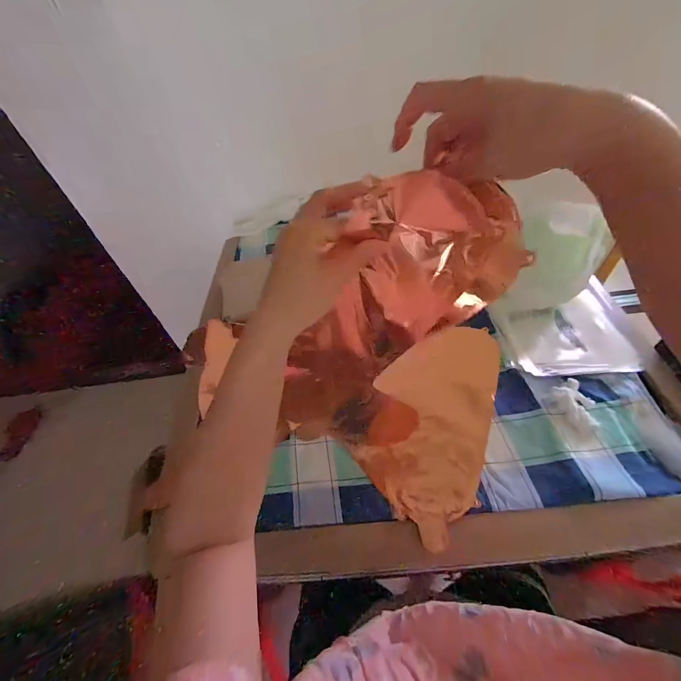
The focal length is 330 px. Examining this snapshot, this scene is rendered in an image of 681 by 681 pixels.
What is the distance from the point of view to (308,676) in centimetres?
25.9

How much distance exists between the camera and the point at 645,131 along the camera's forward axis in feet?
0.669

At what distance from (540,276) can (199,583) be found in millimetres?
784

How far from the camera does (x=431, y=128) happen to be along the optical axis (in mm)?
264

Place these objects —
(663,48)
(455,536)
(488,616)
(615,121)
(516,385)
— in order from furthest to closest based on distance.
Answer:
(663,48) > (516,385) > (455,536) > (488,616) > (615,121)

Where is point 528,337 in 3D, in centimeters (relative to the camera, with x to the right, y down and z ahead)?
(39.5, -0.7, 70.2)

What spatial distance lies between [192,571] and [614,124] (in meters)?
0.431

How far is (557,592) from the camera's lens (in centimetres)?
38.7

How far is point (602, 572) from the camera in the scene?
368 mm

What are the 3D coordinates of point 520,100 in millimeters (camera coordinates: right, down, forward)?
(126, -168, 234)

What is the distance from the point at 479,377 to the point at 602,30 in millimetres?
1157

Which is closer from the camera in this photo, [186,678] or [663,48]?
[186,678]

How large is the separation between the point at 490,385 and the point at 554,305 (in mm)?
260

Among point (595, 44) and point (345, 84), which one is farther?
point (595, 44)

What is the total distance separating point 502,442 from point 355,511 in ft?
0.877

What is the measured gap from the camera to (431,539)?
0.482 m

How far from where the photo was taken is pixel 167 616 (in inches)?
9.15

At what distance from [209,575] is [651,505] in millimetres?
549

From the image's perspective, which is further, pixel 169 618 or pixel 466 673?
pixel 466 673

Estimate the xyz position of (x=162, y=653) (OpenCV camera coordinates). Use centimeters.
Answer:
(-11.7, 20.6, 22.0)

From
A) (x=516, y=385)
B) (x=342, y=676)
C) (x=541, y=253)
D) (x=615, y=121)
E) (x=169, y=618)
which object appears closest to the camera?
(x=615, y=121)

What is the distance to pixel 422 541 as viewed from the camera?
483 mm

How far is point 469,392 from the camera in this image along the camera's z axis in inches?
24.12
